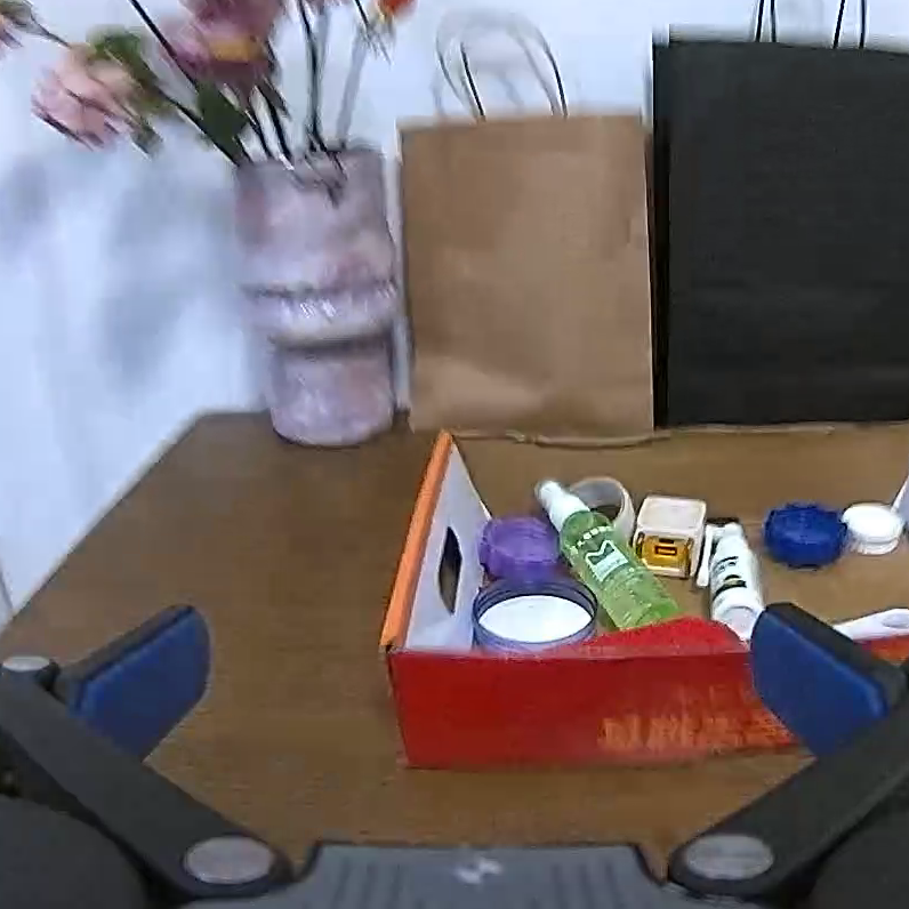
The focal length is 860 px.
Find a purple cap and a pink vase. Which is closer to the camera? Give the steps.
Purple cap: pixel (516, 545), depth: about 50.4 cm
Pink vase: pixel (319, 276), depth: about 65.3 cm
Depths: 50.4 < 65.3
Answer: purple cap
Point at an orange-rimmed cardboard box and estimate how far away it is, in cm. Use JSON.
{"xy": [656, 694], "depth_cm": 33.4}
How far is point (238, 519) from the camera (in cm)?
60.1
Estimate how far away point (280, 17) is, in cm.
53.5
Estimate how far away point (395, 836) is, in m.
0.324
